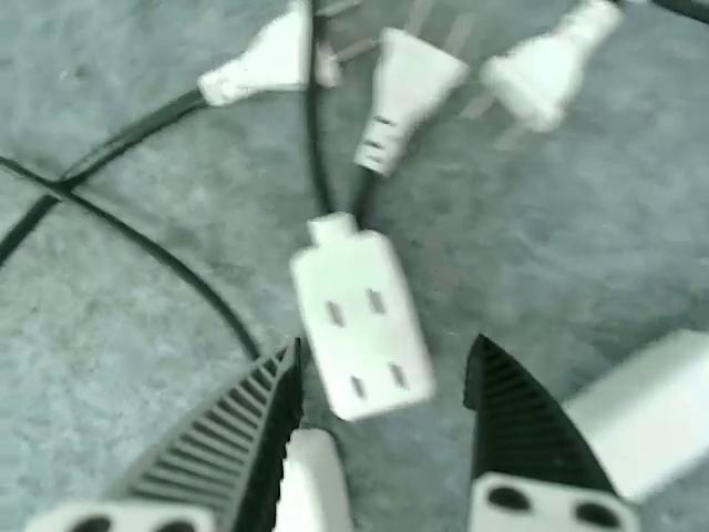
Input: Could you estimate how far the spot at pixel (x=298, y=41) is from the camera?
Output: 0.144 m
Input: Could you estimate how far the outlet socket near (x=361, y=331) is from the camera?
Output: 0.126 m
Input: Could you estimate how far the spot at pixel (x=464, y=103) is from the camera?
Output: 0.154 m
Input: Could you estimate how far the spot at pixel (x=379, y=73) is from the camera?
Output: 0.155 m
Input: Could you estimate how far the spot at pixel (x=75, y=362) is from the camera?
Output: 0.167 m
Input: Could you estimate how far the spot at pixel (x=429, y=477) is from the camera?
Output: 0.163 m
